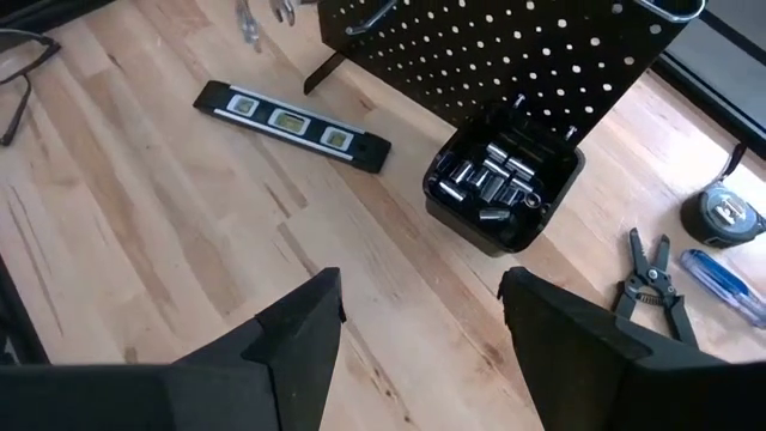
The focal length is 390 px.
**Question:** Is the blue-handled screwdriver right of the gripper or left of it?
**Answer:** right

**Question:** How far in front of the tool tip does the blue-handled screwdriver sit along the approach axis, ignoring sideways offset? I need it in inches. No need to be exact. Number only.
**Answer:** 9

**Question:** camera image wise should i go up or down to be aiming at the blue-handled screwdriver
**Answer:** down

